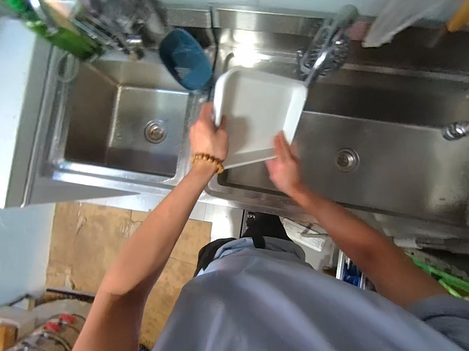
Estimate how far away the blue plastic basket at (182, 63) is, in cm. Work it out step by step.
Edge pixels: (166, 35), (206, 86)
Actual size ≈ 22.4 cm
Size in the image = √((206 − 166)² + (86 − 35)²) = 65 px
Focal length ≈ 200 px
Depth = focal length × actual size ÷ size in the image = 200 × 22.4 ÷ 65 = 68.9 cm
